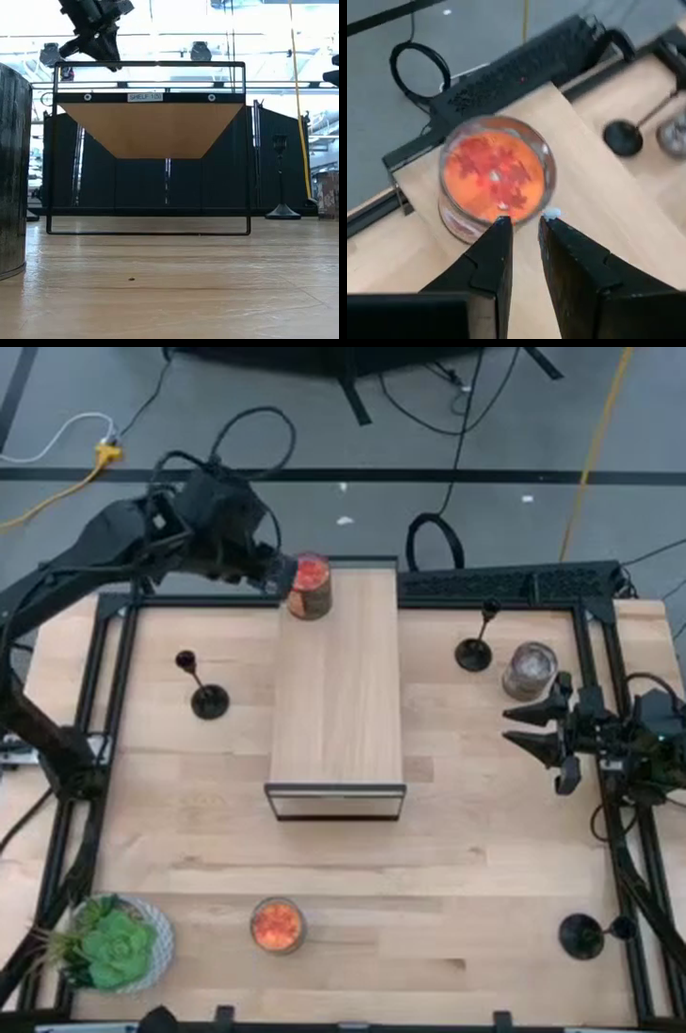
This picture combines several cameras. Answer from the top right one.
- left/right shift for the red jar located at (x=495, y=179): 10 millimeters left
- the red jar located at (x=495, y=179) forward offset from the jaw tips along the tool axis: 79 millimeters
